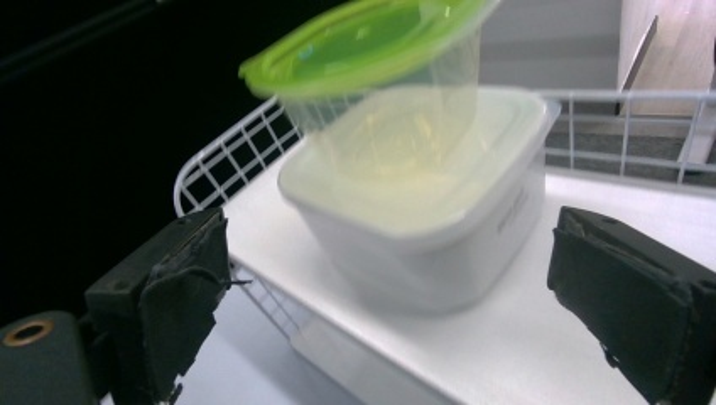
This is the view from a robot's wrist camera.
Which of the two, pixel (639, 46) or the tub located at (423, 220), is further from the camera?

Probably pixel (639, 46).

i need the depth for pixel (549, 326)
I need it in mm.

It's 158 mm away.

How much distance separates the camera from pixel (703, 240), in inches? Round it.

It's 6 in away.

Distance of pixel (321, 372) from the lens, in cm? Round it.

Somewhere near 40 cm.

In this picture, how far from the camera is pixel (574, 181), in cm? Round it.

Looks like 22 cm.

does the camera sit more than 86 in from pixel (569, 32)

no

